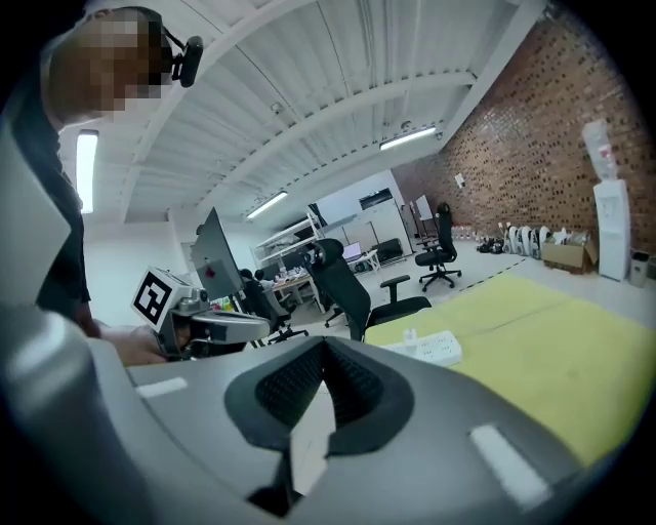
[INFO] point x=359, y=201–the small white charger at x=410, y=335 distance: 5.47 m
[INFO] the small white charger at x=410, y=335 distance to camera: 0.29 m
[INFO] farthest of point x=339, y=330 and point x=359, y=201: Point x=359, y=201
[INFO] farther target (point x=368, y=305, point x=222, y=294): Point x=222, y=294
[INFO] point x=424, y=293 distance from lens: 1.91 m
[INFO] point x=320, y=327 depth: 2.21 m
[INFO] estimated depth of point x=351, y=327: 1.01 m
